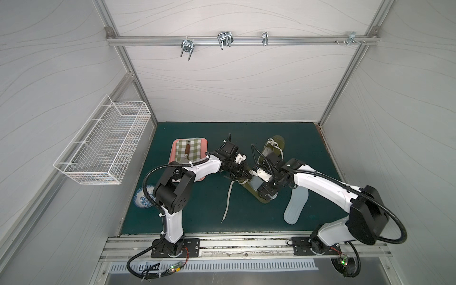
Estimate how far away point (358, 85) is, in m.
0.926
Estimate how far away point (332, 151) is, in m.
1.155
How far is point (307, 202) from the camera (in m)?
0.878
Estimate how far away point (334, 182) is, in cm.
50.7
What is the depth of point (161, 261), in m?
0.721
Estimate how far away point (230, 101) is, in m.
1.147
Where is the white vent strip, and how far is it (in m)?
(259, 266), 0.713 m
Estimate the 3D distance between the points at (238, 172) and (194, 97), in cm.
56.9
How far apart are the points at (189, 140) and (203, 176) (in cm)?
56.3
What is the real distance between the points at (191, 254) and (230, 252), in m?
0.165
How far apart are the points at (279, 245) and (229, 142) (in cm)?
50.7
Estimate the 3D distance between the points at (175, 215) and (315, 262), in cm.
61.4
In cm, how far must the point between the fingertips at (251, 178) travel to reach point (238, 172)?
10.8
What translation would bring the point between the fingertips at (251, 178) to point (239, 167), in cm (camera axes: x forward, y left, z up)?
-6.0, 6.6, 6.7
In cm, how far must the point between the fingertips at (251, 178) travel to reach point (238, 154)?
13.9
